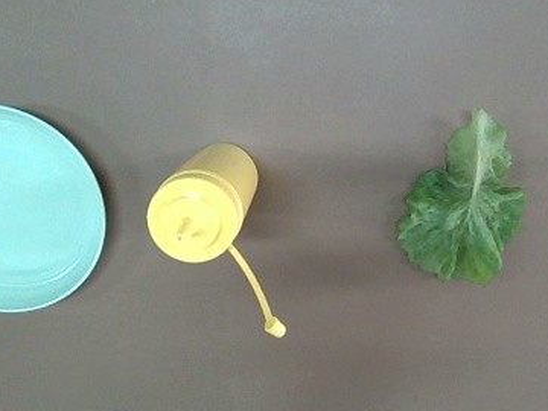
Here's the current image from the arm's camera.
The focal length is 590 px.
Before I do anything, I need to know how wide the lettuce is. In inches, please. 4.3 inches
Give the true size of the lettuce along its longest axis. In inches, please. 6.3 inches
